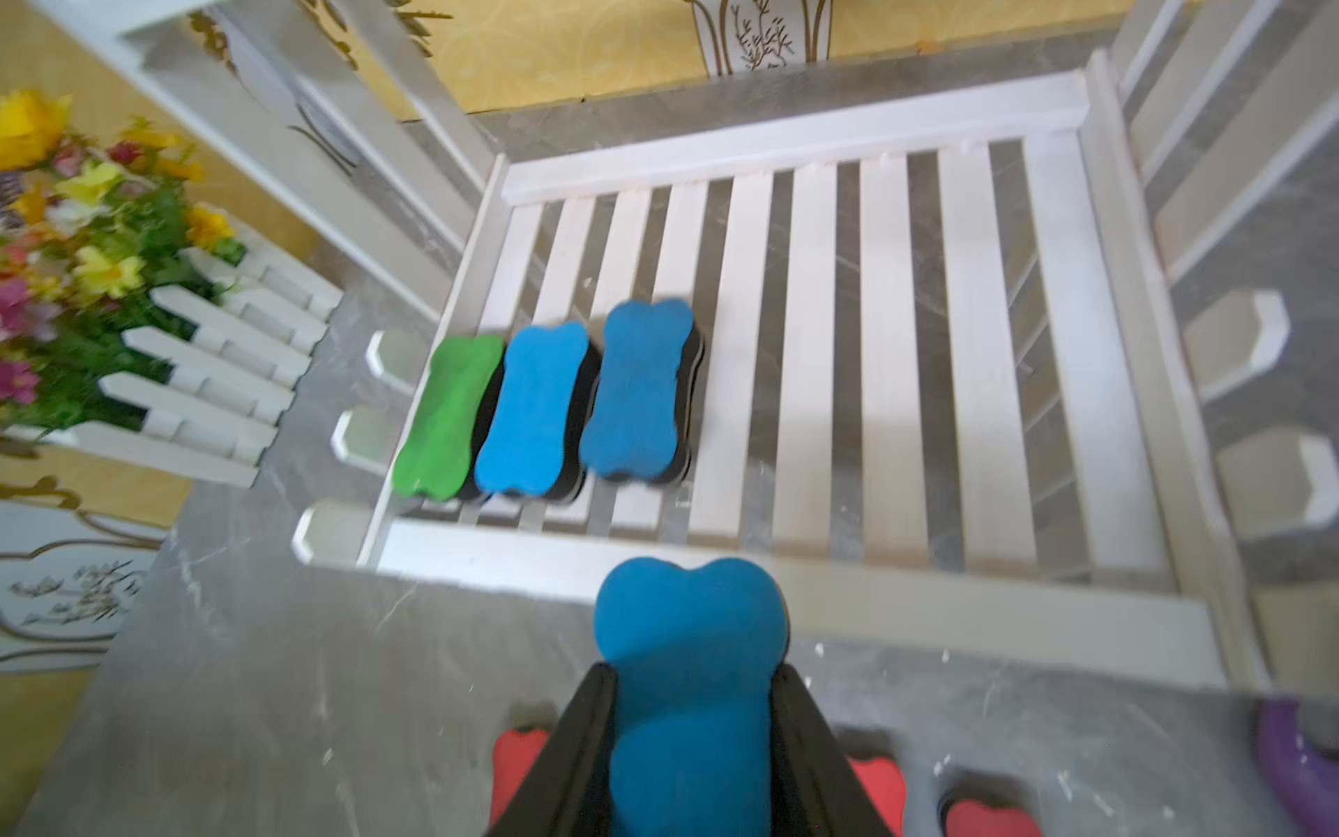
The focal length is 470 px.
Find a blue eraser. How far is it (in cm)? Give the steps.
Position in the image: (527, 463)
Opposite edges: (526, 495), (550, 327)
Size in the image = sqrt((550 - 526)**2 + (495 - 327)**2) = 170 px
Actual size ~ 6.7 cm
Distance from the camera = focal length * actual size / size in the image = 470 * 6.7 / 170 = 18.5 cm
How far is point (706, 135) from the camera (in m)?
0.236
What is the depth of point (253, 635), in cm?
36.6
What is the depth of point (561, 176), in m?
0.256
